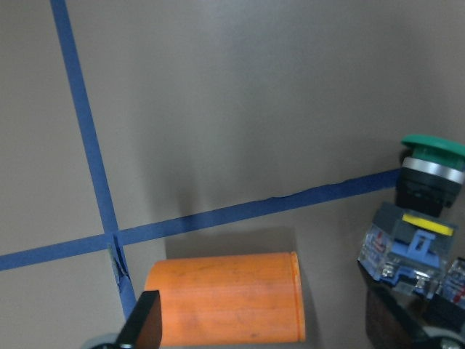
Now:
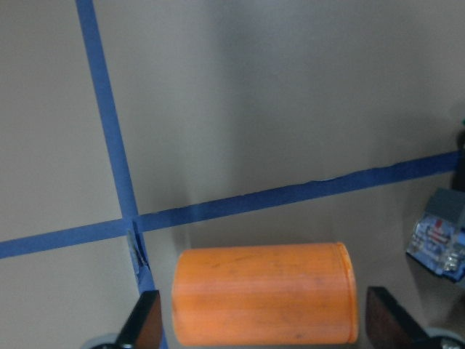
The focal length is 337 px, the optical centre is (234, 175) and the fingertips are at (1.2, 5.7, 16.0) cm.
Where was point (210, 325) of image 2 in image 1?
[175, 327]
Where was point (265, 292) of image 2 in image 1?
[223, 297]
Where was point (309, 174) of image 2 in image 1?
[269, 191]
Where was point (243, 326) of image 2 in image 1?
[204, 327]
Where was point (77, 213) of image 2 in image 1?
[64, 230]
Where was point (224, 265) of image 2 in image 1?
[189, 274]
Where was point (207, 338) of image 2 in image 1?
[173, 338]
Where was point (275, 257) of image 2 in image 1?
[234, 265]
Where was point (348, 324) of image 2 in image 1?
[295, 324]
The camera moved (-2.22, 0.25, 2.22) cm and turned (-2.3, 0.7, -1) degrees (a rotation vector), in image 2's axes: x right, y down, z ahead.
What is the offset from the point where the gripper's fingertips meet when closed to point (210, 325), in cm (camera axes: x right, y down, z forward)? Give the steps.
Same point in image 1: (175, 327)
Lens distortion: small
With the camera's turn undone = (175, 327) rotated by (2.3, -0.7, 1) degrees = (169, 310)
Parallax in x = 169 − 210 = -41 px
Pixels from centre = 169 − 234 = -65 px
Depth = (focal length × move right − pixels from centre × move ahead) ÷ parallax = (337 × (-2.22) − (-65) × 2.22) ÷ (-41) = (-748.14 − (-144.3)) ÷ (-41) = -603.84 ÷ (-41) = 14.7 cm
Right of the camera = (x − centre x) × depth ÷ focal length = (210 − 234) × 14.7 ÷ 337 = -1.0 cm
Down from the camera = (y − centre y) × depth ÷ focal length = (325 − 175) × 14.7 ÷ 337 = 6.5 cm
From the fingertips = (right, down, depth) − fingertips = (-1.0, 6.5, 14.7) − (1.2, 5.7, 16.0) = (-2.2, 0.8, -1.3) cm
Would closing now pinch that exact spot? maybe
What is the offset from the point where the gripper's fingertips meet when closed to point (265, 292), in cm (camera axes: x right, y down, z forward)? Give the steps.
Same point in image 1: (223, 297)
Lens distortion: small
With the camera's turn undone = (223, 297) rotated by (2.3, -0.7, 1) degrees = (217, 282)
Parallax in x = 217 − 265 = -48 px
Pixels from centre = 217 − 234 = -17 px
Depth = (focal length × move right − pixels from centre × move ahead) ÷ parallax = (337 × (-2.22) − (-17) × 2.22) ÷ (-48) = (-748.14 − (-37.74)) ÷ (-48) = -710.4 ÷ (-48) = 14.8 cm
Right of the camera = (x − centre x) × depth ÷ focal length = (265 − 234) × 14.8 ÷ 337 = 1.4 cm
Down from the camera = (y − centre y) × depth ÷ focal length = (292 − 175) × 14.8 ÷ 337 = 5.1 cm
From the fingertips = (right, down, depth) − fingertips = (1.4, 5.1, 14.8) − (1.2, 5.7, 16.0) = (0.2, -0.6, -1.2) cm
Would closing now pinch that exact spot? yes
